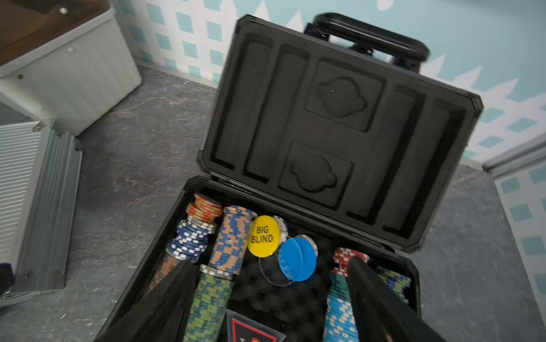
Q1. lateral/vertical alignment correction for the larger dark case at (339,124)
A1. Right: 9.4 cm, up: 1.8 cm.

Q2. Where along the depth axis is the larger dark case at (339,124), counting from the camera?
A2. 25.9 cm.

